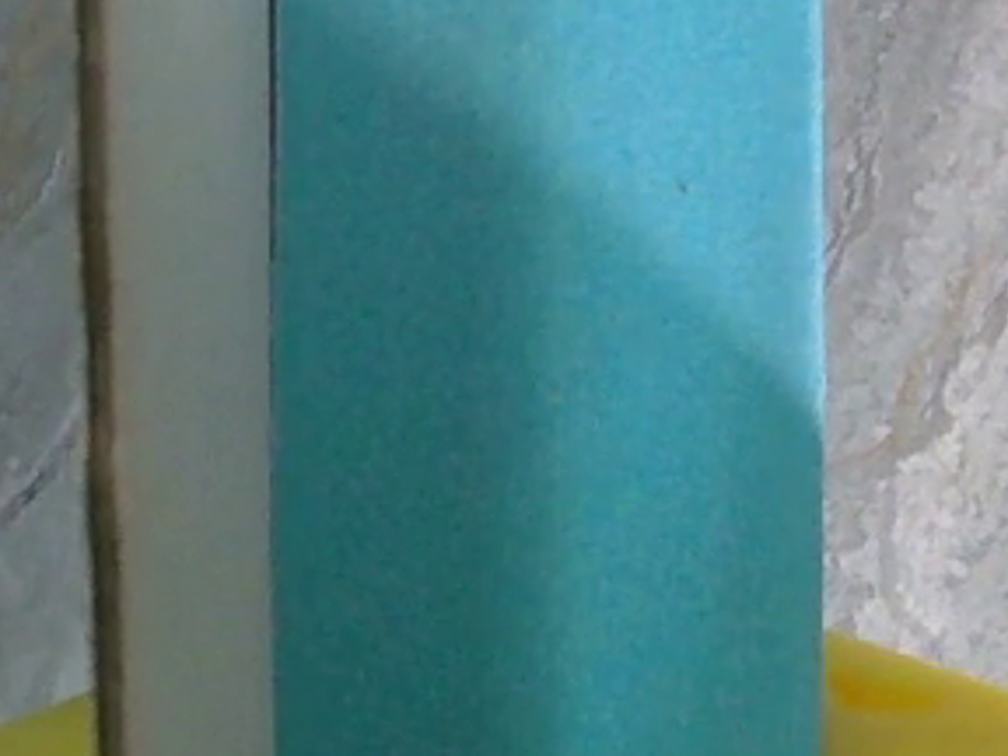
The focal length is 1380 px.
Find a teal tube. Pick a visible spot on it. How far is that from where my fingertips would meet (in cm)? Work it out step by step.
Where the fingertips would meet: at (526, 711), depth ≈ 9.3 cm
Teal tube: at (547, 330), depth ≈ 6.5 cm
Forward = object depth - fingertip depth = 6.5 - 9.3 = -2.8 cm
Right of the fingertips ≈ 0.1 cm
Down from the fingertips ≈ -2.9 cm
Distance = √(forward² + right² + down²) = √((-2.8)² + 0.1² + (-2.9)²) = 4.0 cm
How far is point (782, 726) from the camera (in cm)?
6.7
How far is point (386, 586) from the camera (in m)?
0.06
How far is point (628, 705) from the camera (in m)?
0.07
